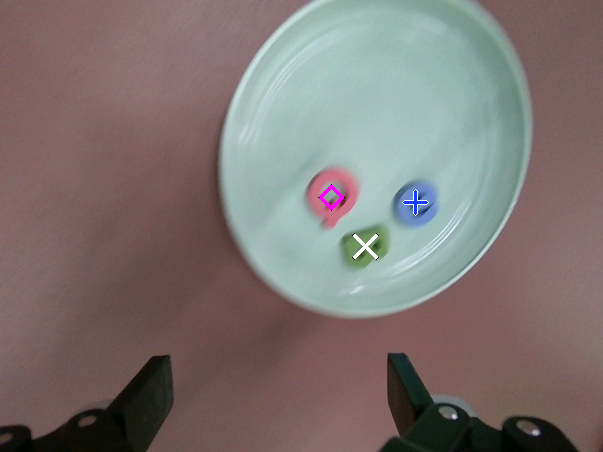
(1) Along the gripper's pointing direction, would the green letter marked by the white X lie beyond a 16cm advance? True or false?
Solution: False.
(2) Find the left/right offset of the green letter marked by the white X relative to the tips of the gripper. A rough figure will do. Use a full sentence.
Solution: For the fingers to line up with the green letter marked by the white X, the hand should shift 5cm to the right.
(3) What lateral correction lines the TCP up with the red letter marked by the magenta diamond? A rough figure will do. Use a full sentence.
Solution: The left-right offset of the red letter marked by the magenta diamond with respect to the end effector is 3cm to the right.
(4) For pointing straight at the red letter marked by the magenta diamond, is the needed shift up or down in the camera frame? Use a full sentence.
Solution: From the wrist cam's viewpoint, getting the tool on the red letter marked by the magenta diamond means going up.
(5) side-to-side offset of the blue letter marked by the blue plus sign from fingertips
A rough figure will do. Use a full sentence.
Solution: Seen from the wrist camera, the blue letter marked by the blue plus sign is offset from the fingertips by 9cm to the right.
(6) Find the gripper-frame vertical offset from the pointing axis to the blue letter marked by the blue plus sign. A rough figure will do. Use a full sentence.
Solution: The vertical component of the blue letter marked by the blue plus sign's offset from the gripper axis, in the wrist image, is 7cm up.
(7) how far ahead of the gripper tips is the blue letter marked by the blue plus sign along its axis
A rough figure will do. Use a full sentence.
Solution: Only counting the approach direction, the blue letter marked by the blue plus sign is forward of the fingertip plane by 9cm.
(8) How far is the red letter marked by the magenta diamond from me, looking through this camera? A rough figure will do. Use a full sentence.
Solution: From the lens, the red letter marked by the magenta diamond is about 24cm away.
